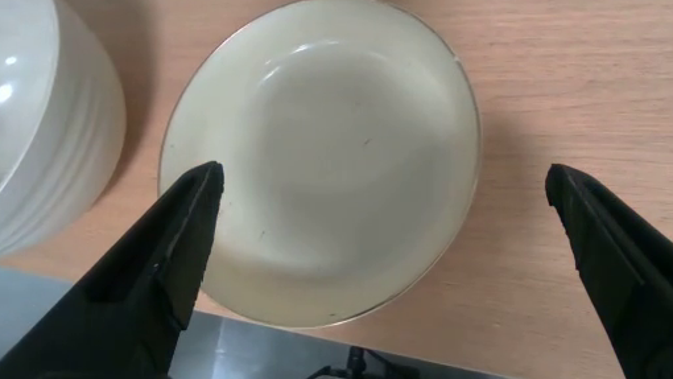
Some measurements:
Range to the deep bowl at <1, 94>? 316 millimetres
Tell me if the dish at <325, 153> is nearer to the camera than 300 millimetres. yep
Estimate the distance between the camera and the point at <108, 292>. 79 millimetres
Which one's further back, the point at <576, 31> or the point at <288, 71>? the point at <288, 71>
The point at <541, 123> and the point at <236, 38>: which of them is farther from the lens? the point at <236, 38>
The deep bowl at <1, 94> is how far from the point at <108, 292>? 321 millimetres
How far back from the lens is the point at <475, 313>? 181 millimetres
